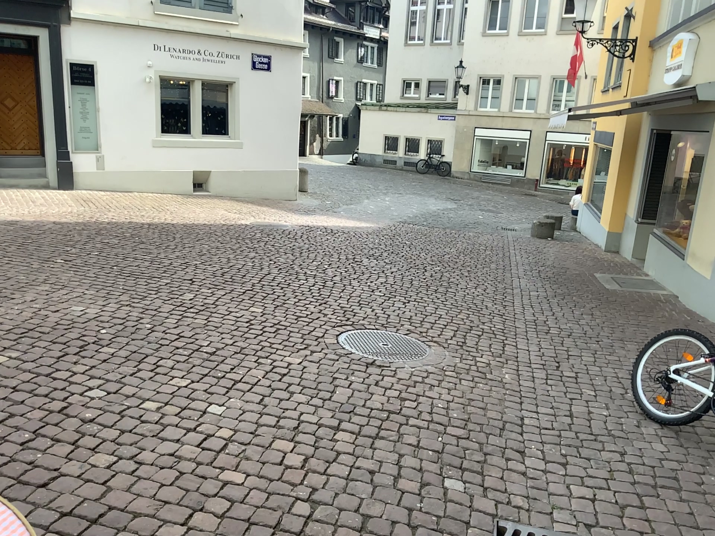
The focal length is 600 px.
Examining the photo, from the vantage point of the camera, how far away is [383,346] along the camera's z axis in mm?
4430

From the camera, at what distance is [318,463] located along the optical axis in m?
2.73

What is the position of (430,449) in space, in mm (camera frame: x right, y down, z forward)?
(396, 916, 3006)

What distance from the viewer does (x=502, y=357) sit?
4602mm

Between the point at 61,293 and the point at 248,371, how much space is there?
2.05 meters

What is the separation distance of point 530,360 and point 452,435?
1666 mm

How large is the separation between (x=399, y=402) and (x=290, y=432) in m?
0.80

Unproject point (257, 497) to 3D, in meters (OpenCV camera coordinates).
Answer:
(-0.39, 0.93, 2.43)

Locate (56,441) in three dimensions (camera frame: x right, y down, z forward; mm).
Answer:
(-1317, 770, 2650)

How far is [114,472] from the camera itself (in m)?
2.48

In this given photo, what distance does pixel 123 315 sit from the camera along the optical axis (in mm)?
4402

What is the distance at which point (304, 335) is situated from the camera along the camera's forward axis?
4473mm

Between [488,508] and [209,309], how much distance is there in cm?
290

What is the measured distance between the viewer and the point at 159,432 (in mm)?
2830

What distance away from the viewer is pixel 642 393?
12.3 feet

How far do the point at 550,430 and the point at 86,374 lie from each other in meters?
2.66

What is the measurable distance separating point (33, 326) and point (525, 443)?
3192mm

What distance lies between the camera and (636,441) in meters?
3.34
